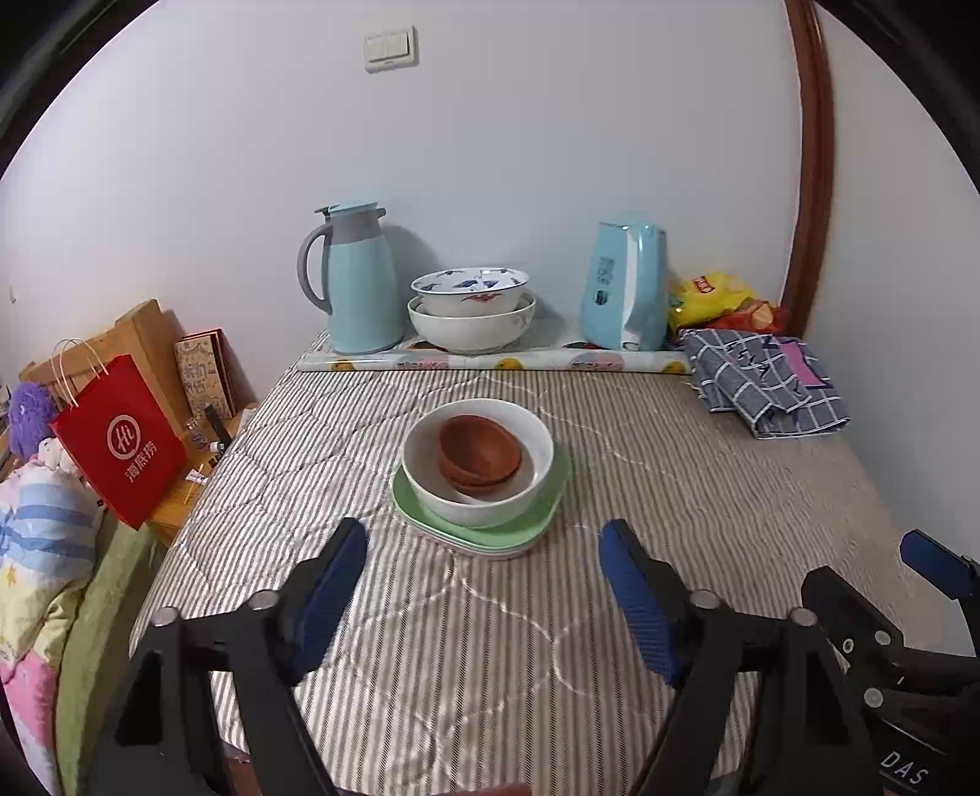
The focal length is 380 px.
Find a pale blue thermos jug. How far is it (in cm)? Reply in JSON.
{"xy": [362, 308], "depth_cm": 53.6}
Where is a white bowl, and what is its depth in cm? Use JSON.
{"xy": [498, 507], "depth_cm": 25.9}
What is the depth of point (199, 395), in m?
0.726
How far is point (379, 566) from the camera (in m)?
0.293
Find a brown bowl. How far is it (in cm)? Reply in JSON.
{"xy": [478, 452], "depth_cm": 32.3}
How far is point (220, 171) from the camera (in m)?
0.479
